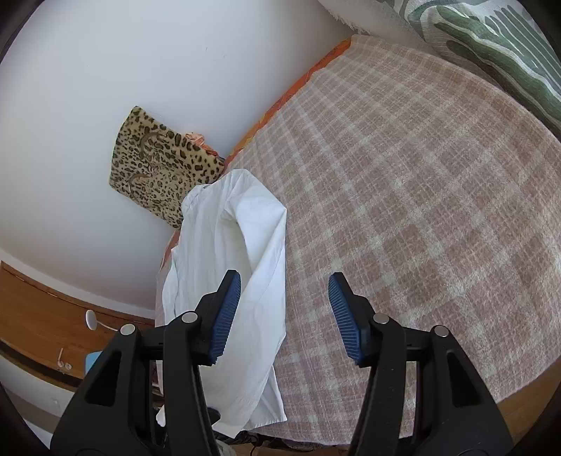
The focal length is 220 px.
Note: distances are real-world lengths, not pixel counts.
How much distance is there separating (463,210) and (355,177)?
0.423ft

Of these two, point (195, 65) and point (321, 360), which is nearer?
point (321, 360)

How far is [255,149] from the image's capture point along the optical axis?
46.0cm

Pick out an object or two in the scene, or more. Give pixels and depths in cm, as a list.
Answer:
- leopard cushion (158, 175): 60.8 cm
- shirt (228, 246): 36.4 cm
- pink plaid blanket (403, 175): 19.1 cm

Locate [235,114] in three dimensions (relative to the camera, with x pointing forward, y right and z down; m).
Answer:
(0.566, -0.135, -0.312)

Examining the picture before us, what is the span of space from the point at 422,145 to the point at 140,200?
2.739 feet

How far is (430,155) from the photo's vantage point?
6.81 inches

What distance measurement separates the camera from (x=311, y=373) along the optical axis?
195mm

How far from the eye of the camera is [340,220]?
0.239 metres

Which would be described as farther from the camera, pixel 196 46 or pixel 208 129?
pixel 208 129

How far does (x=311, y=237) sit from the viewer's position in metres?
0.264

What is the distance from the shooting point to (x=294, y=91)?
0.442 m

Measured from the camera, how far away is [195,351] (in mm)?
63

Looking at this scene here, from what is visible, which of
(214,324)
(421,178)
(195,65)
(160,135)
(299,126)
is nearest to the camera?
(214,324)

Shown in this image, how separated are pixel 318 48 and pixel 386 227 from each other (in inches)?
20.72

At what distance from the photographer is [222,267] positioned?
0.358m

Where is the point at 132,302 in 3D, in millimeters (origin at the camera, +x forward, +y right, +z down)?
(1576, -1388, 735)

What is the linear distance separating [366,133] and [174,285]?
0.606 m
